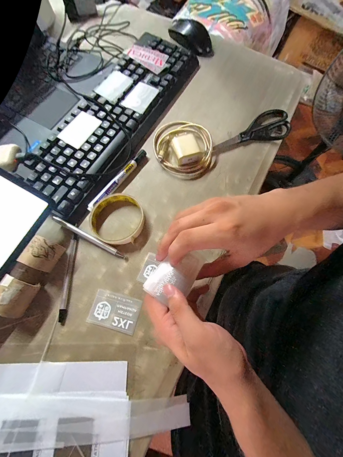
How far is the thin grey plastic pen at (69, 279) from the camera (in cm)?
28.1
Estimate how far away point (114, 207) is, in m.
0.298
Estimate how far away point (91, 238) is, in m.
0.294
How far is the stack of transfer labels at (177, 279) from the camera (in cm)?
21.0
